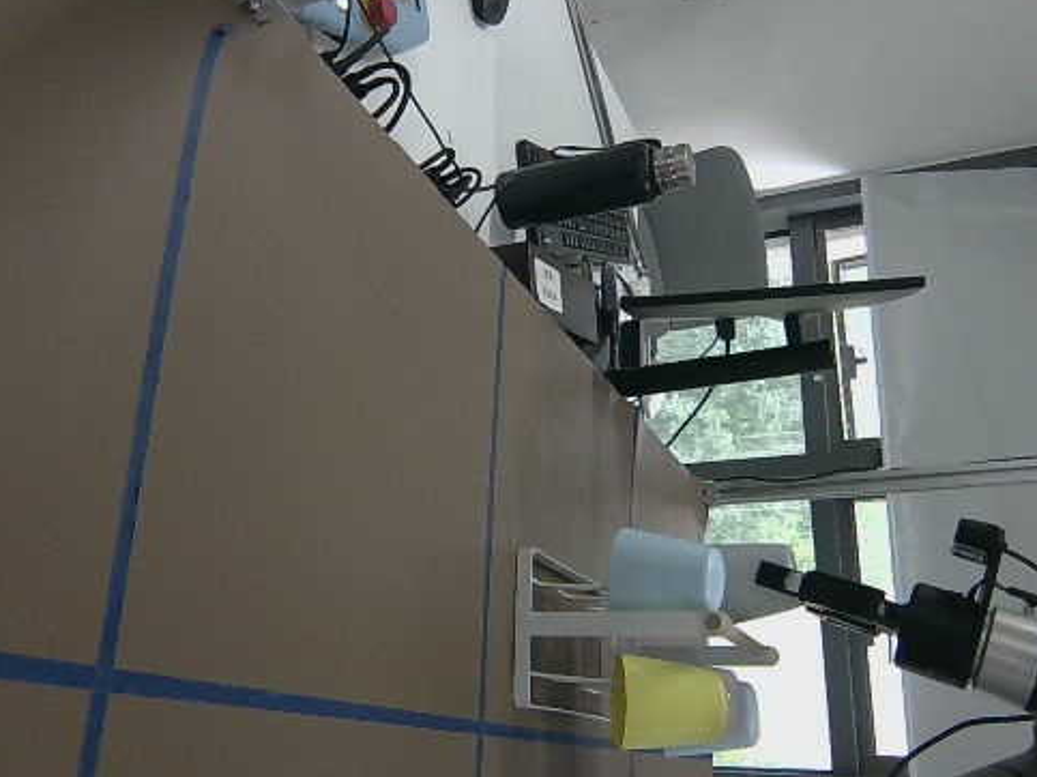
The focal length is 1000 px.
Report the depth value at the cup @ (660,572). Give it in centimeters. 81.9 cm, roughly.
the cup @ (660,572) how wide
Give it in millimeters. About 61 mm across.
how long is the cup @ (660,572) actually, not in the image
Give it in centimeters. That's around 9.4 cm.
